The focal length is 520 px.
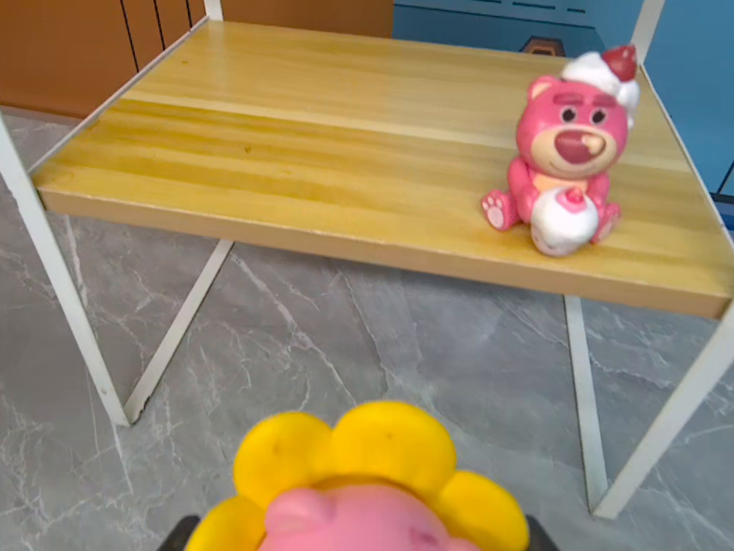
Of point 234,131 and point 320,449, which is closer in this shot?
point 320,449

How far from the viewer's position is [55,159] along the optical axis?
0.228 meters

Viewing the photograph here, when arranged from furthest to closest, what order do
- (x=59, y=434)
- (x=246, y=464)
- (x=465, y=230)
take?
(x=59, y=434) → (x=465, y=230) → (x=246, y=464)

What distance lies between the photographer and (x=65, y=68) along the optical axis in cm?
57.0

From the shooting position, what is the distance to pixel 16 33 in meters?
0.555

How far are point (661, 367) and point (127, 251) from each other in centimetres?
41.6

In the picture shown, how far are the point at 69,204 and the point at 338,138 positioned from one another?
121 millimetres

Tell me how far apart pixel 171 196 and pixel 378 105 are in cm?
12.0

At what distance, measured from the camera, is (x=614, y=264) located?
0.194 meters

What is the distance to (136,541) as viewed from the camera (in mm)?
278

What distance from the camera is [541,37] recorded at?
1.446ft

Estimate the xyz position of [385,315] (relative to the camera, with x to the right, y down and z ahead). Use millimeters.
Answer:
(14, 27, 392)

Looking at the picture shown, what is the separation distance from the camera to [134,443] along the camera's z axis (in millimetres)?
315

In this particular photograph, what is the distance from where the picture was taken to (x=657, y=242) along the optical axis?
0.204 meters

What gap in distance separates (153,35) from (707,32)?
0.508 metres

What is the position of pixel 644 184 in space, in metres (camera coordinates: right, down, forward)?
(0.123, -0.039, 0.231)

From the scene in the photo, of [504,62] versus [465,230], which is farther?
[504,62]

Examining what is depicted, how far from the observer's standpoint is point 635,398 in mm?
351

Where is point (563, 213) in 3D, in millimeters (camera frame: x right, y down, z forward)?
(67, -20, 177)

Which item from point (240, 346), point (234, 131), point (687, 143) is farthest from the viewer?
point (687, 143)

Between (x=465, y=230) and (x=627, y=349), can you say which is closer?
(x=465, y=230)

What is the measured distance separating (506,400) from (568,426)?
0.131 feet

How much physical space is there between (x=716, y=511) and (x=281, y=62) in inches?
13.78
